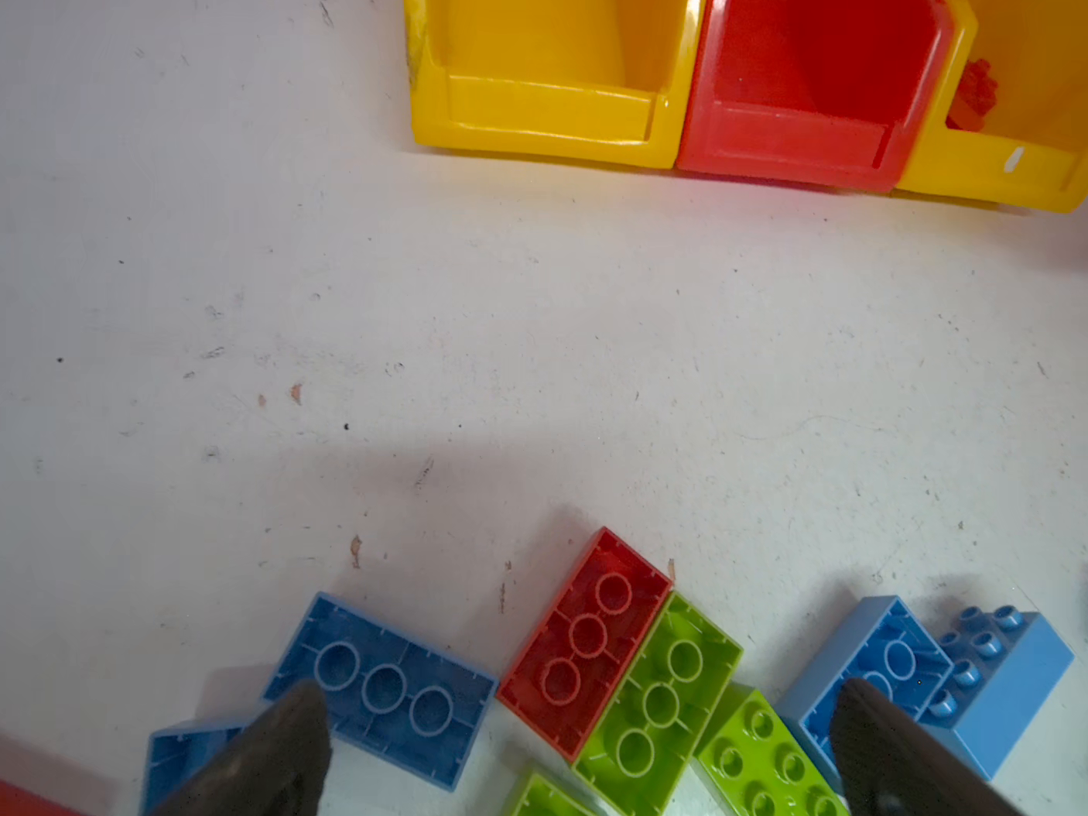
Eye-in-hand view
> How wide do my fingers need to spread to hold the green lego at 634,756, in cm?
3.1 centimetres wide.
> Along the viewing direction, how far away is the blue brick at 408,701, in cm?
Looks like 16.7 centimetres.
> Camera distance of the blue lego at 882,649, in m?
Its depth is about 0.198 metres.
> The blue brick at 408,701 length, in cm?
Probably 6.4 centimetres.
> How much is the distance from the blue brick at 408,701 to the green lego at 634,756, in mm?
I get 77 millimetres.
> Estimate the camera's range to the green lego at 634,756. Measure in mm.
Depth: 174 millimetres.
